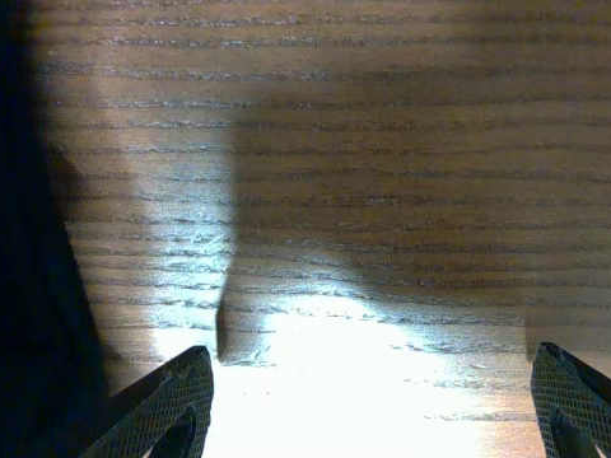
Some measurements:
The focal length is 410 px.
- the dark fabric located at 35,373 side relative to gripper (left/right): Left
